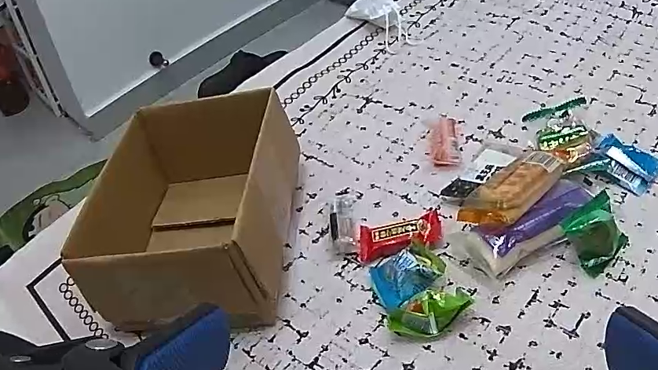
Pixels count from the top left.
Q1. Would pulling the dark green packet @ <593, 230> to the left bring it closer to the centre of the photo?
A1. yes

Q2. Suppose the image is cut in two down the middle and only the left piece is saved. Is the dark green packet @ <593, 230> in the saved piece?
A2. no

